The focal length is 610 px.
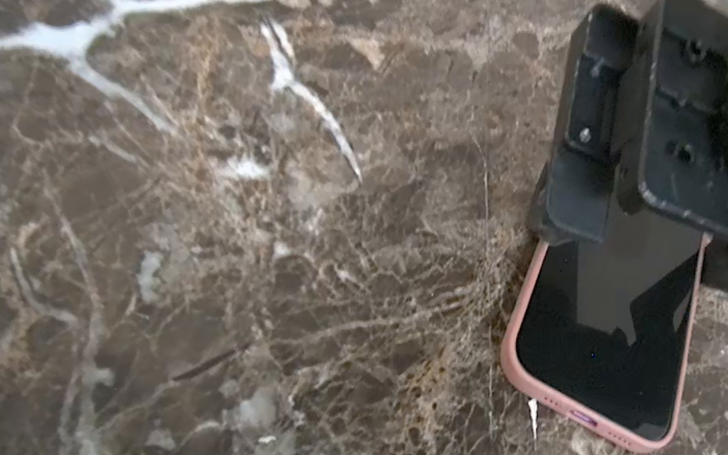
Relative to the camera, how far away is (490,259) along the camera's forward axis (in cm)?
23.9

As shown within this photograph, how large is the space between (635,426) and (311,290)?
12.3cm

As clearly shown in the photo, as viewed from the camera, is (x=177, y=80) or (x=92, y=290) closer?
(x=92, y=290)

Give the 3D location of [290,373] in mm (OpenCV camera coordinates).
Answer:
(-21, 43, 201)

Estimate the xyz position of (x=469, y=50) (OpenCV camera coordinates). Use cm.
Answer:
(5.1, -7.7, 29.6)

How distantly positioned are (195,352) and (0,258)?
0.177ft

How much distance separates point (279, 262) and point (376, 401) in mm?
54

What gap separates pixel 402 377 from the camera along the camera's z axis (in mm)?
207

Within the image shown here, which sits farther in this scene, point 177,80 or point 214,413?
point 177,80

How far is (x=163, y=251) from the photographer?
214 millimetres

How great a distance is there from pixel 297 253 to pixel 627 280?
5.10 inches

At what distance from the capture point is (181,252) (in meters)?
0.215

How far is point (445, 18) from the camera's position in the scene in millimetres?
303

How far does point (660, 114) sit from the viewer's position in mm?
155

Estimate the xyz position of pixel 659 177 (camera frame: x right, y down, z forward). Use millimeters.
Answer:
(76, -13, 148)

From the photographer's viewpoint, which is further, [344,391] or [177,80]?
[177,80]

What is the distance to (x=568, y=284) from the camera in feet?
0.754

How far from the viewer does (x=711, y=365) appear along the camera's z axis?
9.32 inches

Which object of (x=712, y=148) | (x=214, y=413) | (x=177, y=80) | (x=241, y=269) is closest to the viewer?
(x=712, y=148)

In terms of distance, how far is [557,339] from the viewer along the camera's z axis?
21.6cm

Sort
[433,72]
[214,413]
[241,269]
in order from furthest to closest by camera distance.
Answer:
[433,72]
[241,269]
[214,413]

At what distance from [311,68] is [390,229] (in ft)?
0.236

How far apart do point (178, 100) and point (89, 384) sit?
9.7cm
